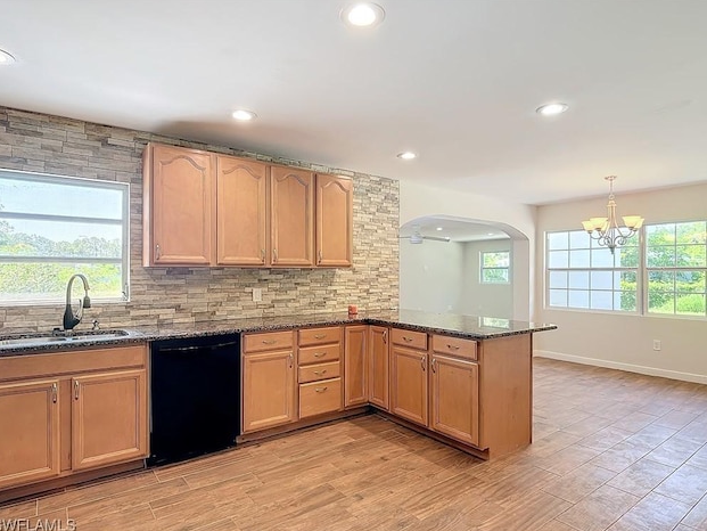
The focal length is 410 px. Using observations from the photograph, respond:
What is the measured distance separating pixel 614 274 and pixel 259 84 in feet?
18.7

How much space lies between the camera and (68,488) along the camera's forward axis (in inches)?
99.5

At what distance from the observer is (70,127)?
118 inches

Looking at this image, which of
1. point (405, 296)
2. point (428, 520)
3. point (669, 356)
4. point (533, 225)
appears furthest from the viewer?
point (405, 296)

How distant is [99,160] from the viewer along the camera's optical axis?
3.12 metres

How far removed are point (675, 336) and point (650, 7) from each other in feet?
16.4

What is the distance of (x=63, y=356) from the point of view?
2.46 metres

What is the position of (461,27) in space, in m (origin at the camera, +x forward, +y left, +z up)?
(1.87, -0.49, 1.07)

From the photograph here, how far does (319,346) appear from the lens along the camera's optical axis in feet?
11.7

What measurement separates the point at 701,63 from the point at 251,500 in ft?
11.3

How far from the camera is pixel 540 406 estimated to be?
4.19 metres

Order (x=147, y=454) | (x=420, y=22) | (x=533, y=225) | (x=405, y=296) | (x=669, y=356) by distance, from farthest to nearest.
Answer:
(x=405, y=296), (x=533, y=225), (x=669, y=356), (x=147, y=454), (x=420, y=22)

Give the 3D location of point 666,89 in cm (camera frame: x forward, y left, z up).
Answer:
(250, -188, 106)

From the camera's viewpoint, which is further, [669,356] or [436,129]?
[669,356]

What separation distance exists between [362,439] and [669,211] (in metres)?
4.96

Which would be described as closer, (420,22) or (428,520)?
(420,22)

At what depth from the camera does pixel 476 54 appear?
2097 millimetres

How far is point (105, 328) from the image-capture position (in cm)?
308

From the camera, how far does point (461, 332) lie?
2961 millimetres

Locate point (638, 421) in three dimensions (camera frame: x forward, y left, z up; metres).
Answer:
(3.76, -2.59, -1.42)

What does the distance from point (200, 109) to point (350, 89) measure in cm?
109

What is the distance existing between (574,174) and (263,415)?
4.09m

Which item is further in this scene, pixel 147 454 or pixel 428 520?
pixel 147 454
